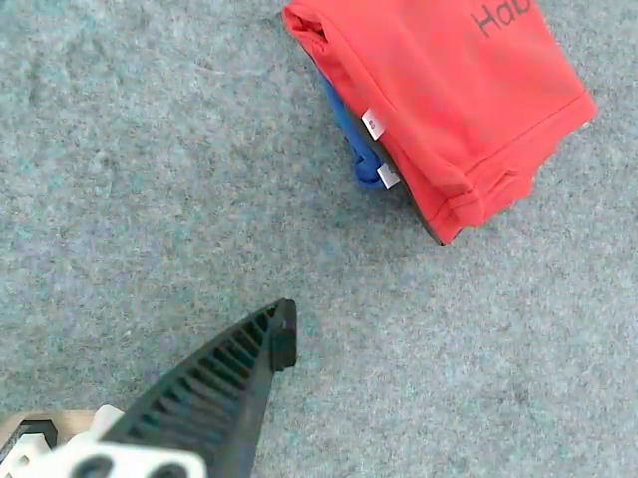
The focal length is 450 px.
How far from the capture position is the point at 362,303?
0.986ft

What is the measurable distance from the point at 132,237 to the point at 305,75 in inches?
5.75

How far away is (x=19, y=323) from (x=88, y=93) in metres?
0.13

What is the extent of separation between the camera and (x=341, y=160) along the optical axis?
29.7 centimetres

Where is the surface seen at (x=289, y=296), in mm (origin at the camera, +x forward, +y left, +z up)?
(283, 24, -36)

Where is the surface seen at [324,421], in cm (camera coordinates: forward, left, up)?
(29.0, 0.2, -11.7)

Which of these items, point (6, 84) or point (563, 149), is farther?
point (563, 149)

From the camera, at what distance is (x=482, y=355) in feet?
1.09

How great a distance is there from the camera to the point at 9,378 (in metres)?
0.23

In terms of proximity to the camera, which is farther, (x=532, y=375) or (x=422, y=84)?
(x=532, y=375)

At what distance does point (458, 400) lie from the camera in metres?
0.33

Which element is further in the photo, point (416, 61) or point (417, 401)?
point (417, 401)

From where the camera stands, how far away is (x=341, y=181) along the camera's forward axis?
0.973 ft

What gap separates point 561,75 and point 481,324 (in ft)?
0.58

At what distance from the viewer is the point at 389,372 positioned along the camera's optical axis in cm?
30.7

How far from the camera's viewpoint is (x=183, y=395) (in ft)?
0.29

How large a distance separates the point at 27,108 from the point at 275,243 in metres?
0.15

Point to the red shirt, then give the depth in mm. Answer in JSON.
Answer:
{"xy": [439, 100], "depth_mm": 245}
